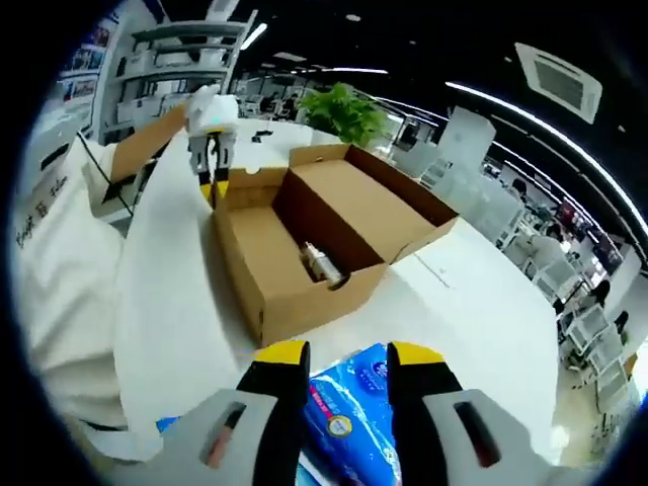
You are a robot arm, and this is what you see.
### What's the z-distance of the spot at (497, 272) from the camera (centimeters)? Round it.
about 60 centimeters

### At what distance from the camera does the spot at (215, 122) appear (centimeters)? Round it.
about 22 centimeters

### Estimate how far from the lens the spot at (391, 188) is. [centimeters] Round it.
about 39 centimeters

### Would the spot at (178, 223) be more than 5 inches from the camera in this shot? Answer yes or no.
yes

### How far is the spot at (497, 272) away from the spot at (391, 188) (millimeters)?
about 536 millimeters

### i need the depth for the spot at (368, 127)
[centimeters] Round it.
about 74 centimeters

